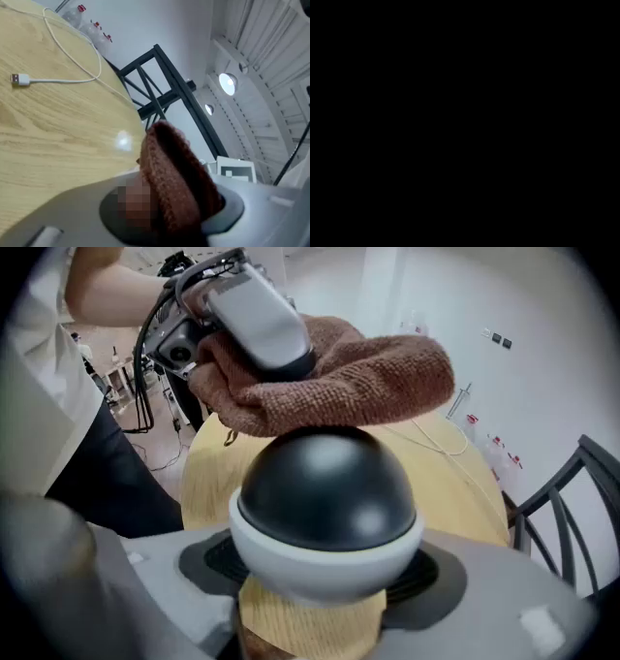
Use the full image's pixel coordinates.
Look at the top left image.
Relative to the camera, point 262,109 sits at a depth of 191 cm.
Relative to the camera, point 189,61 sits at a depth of 268 cm.
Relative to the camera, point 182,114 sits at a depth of 368 cm.
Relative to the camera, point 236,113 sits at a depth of 309 cm.
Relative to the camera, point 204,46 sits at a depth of 221 cm.
